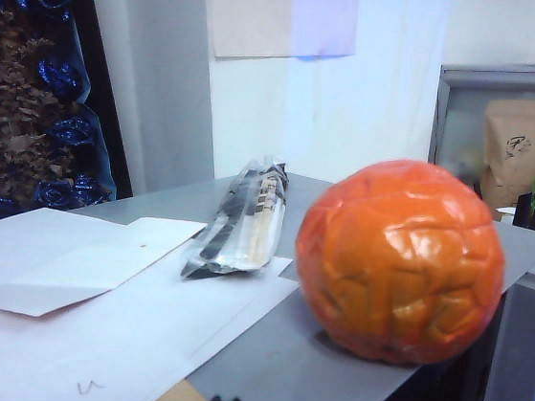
Prompt: What is the distance between the camera and the orange near (399, 260)?
1. 14 centimetres
2. 3 centimetres
3. 5 centimetres
4. 8 centimetres
Response: 1

Prompt: Confirm or deny: the orange near (399, 260) is wider than 10 centimetres.
1. Yes
2. No
Response: 2

Prompt: distance camera the wrapped packet near (240, 219)
1. 45 centimetres
2. 30 centimetres
3. 68 centimetres
4. 104 centimetres
Response: 2

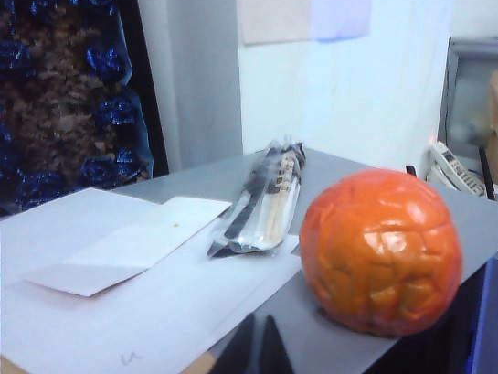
Prompt: What is the distance between the camera and the orange near (381, 251)?
1. 29 centimetres
2. 86 centimetres
3. 17 centimetres
4. 50 centimetres
Response: 3

